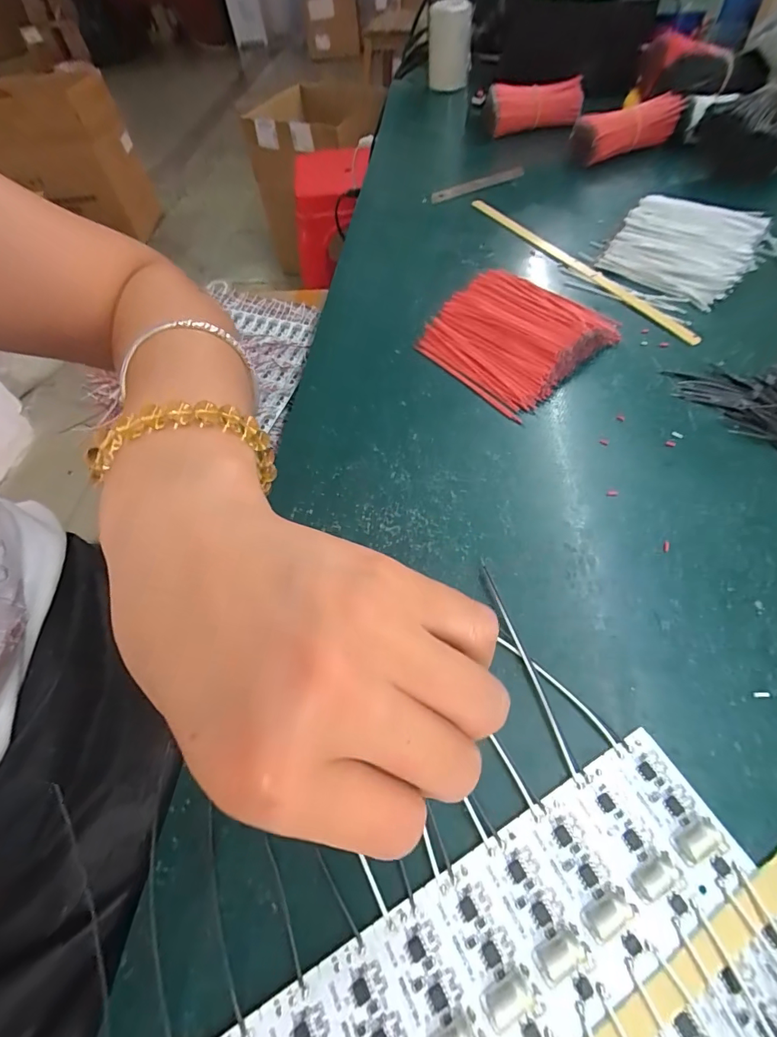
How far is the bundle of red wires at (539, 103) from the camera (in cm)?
45.0
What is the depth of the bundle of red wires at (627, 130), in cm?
40.3
